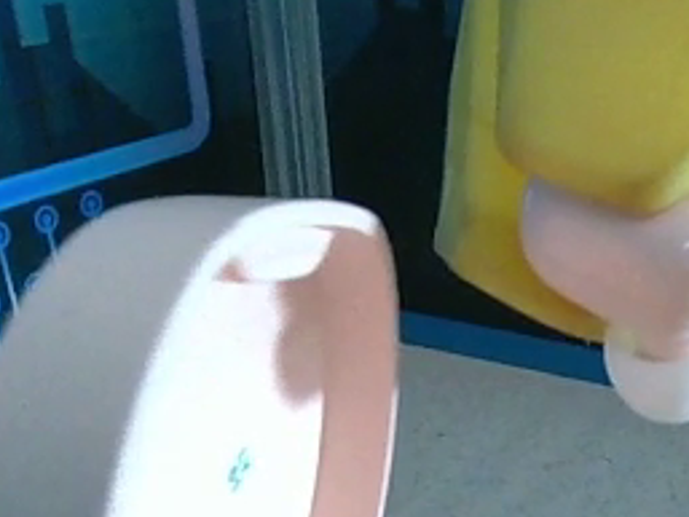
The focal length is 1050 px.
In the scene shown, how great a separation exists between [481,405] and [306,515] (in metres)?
0.61

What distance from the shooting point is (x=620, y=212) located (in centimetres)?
8.4

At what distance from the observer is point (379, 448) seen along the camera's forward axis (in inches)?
3.77

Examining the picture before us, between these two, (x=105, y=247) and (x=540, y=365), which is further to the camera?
(x=540, y=365)

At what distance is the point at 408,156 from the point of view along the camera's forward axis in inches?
32.82

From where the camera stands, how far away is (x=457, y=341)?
0.82m

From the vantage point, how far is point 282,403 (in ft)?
0.28

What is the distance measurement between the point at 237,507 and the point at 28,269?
66.3cm

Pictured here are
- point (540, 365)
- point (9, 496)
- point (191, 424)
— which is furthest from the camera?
point (540, 365)

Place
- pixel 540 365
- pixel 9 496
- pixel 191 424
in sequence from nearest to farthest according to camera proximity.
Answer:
pixel 9 496 → pixel 191 424 → pixel 540 365

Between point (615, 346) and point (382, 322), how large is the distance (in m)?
0.02

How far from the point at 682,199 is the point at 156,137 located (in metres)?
0.72

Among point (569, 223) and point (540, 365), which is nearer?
point (569, 223)

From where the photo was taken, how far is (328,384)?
0.304ft

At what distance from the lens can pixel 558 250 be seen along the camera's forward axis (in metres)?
0.09

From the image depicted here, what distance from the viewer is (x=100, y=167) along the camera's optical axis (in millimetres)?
749

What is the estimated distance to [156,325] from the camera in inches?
1.92

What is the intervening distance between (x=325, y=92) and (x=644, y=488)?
16.74 inches

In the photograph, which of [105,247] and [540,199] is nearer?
[105,247]

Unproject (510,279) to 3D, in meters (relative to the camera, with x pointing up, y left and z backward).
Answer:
(-0.002, -0.015, -0.095)

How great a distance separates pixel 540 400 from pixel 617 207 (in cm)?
62.6

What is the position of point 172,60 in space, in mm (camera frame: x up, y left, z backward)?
(135, 115, -790)

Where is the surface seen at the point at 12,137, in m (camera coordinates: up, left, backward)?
(0.069, 0.196, -0.694)
